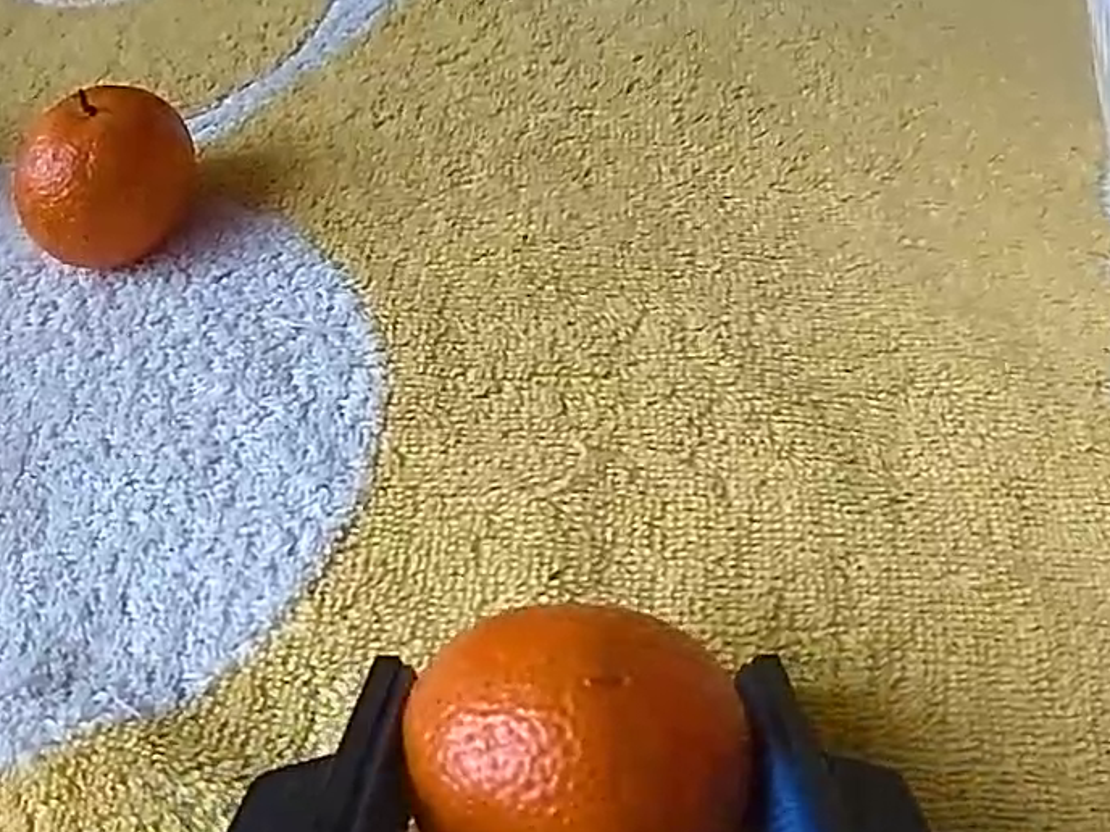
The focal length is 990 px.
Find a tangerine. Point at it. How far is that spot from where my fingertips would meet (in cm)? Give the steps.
Where the fingertips would meet: pixel (575, 711), depth ≈ 12.9 cm
Tangerine: pixel (575, 745), depth ≈ 9.4 cm
Ahead = object depth - fingertip depth = 9.4 - 12.9 = -3.5 cm
Right of the fingertips ≈ 0.0 cm
Down from the fingertips ≈ -0.6 cm
Total distance = √(ahead² + right² + down²) = √((-3.5)² + 0.0² + (-0.6)²) = 3.6 cm
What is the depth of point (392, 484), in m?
0.155
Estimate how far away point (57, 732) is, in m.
0.128
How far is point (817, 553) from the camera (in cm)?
14.1
